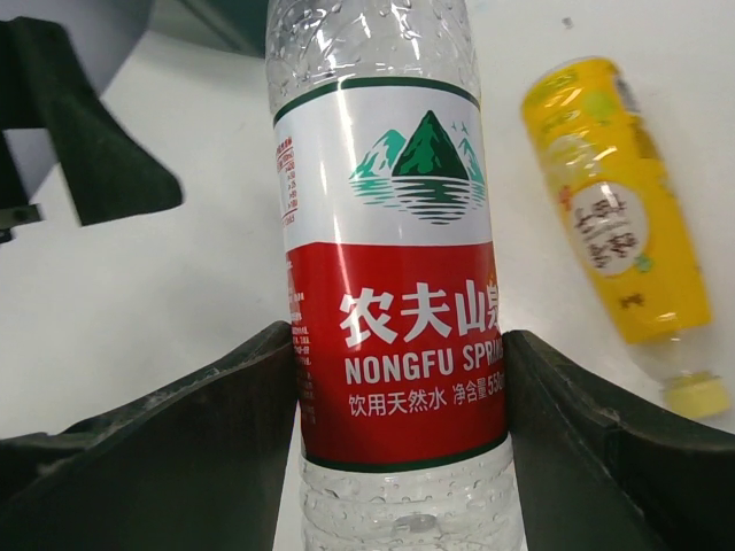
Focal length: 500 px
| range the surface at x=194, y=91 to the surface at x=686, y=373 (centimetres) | 56 |
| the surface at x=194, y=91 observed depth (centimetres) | 58 |
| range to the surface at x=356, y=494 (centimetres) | 11 |
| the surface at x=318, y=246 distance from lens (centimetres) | 12 |
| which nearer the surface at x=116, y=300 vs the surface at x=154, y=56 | surface at x=116, y=300 |
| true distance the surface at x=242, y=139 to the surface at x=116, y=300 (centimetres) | 21 |
